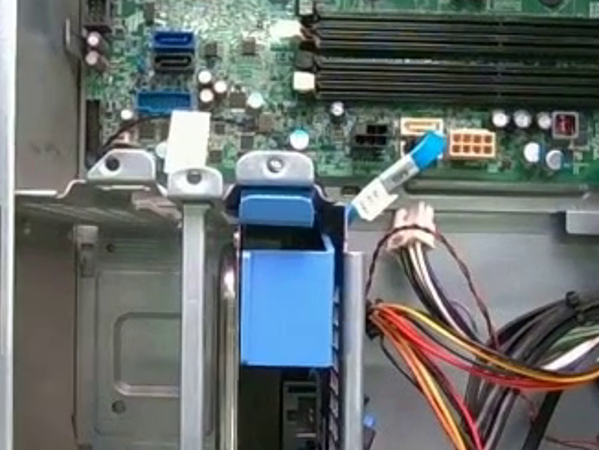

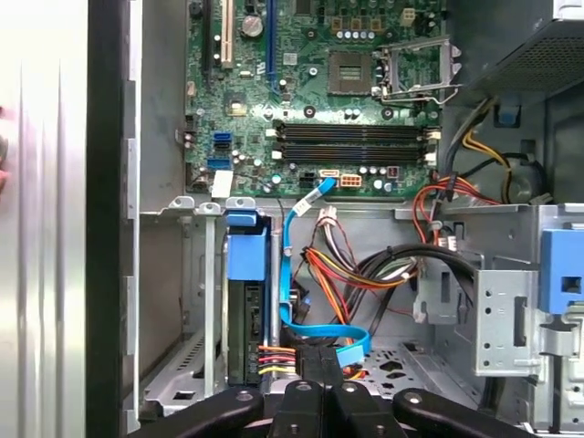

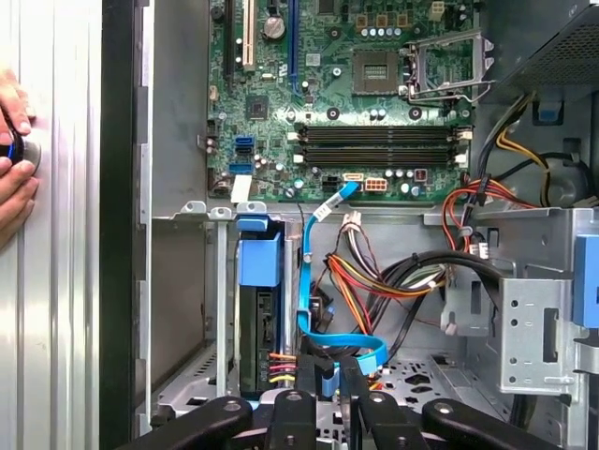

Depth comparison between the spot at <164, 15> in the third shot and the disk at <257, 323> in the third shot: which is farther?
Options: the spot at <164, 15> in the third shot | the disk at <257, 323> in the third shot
the spot at <164, 15> in the third shot
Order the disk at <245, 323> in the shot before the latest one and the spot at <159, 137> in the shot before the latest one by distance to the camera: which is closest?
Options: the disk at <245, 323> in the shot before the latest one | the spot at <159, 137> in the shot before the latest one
the disk at <245, 323> in the shot before the latest one
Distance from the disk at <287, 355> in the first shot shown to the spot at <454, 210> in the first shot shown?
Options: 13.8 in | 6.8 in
6.8 in
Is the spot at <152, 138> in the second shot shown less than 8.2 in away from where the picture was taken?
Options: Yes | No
No
